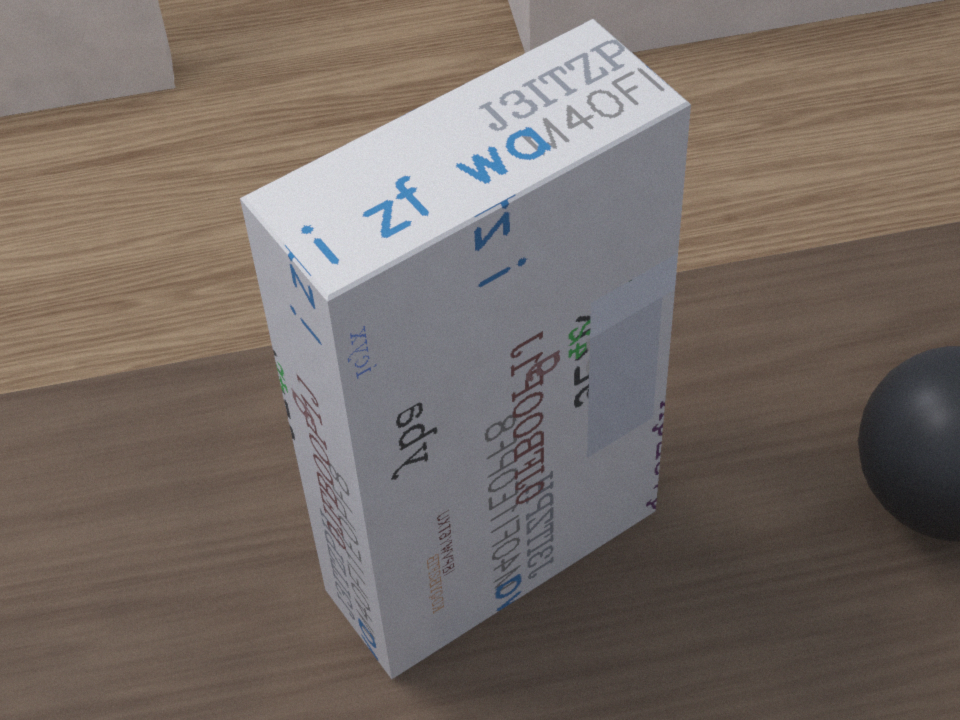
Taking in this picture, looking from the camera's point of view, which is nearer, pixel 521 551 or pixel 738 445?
pixel 521 551

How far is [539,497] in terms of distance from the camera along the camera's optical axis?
45.7 cm

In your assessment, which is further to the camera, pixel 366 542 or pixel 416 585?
pixel 416 585

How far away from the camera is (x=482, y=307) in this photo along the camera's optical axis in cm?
37.9

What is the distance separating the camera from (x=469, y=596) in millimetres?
472

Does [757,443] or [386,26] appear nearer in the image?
[757,443]

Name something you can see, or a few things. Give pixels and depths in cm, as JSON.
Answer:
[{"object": "box", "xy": [478, 334], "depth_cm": 38.6}]

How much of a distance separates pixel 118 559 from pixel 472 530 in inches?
4.86

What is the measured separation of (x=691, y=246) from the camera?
175.5cm

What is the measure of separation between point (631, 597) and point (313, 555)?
0.10 metres

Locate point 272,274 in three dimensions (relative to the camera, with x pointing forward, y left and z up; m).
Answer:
(0.370, 0.046, 0.019)

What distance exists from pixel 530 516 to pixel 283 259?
135 mm

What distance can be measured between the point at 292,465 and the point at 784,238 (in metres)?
1.30

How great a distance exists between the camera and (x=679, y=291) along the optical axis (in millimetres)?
562

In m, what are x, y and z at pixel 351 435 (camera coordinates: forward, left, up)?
(0.382, 0.029, -0.017)

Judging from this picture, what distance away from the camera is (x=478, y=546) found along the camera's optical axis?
45.5 cm

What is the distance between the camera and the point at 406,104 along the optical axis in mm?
1900

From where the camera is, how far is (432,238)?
1.155 feet
